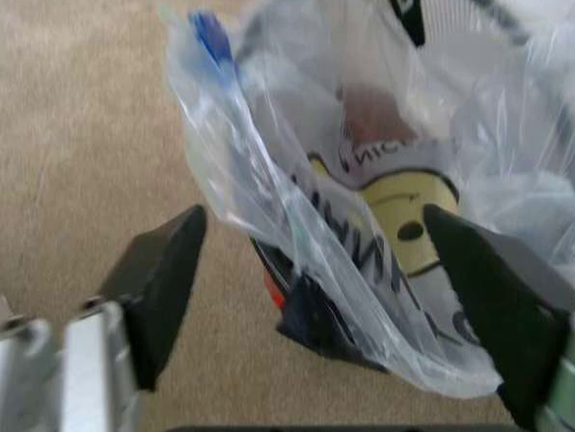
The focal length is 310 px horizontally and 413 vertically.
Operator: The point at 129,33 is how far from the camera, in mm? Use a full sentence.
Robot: The depth of the point at 129,33 is 769 mm.
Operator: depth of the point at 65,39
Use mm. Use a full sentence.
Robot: The point at 65,39 appears at a camera distance of 707 mm.
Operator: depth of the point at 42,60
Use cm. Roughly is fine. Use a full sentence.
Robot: The range from the camera to the point at 42,60 is 66 cm.
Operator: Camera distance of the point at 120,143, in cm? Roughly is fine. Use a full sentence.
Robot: Seen from the camera, the point at 120,143 lies at a depth of 59 cm.
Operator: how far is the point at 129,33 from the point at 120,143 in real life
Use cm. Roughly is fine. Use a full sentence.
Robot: The distance separating the point at 120,143 and the point at 129,33 is roughly 31 cm.
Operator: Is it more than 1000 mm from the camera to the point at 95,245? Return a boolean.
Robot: false
